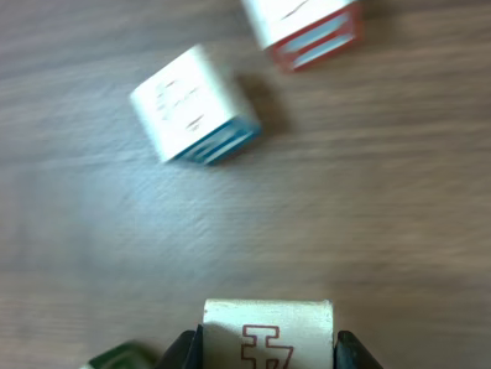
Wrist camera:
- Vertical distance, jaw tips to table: 6.4 cm
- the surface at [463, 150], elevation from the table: 0.0 cm
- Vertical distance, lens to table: 15.6 cm
